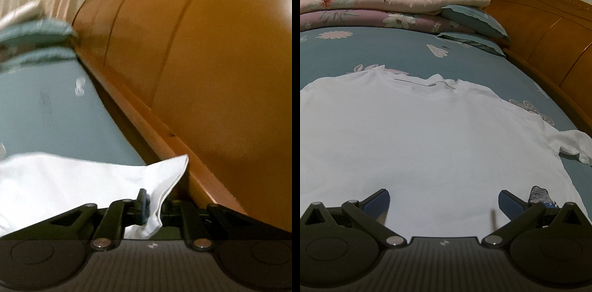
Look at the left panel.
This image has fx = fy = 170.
The camera is separated from the wooden headboard @ (250, 99) by 12.4 cm.
The camera is separated from the point at (210, 43) by 14.9 cm.
The z-distance from the camera to the point at (217, 106) is 15.7 cm.
Relative to the camera, the point at (285, 75) sits at a depth of 9.2 cm.
Straight-line distance, the wooden headboard @ (250, 99) to the point at (163, 123): 12.5 cm.
Judging by eye, the point at (163, 123) is 22.9 cm from the camera.
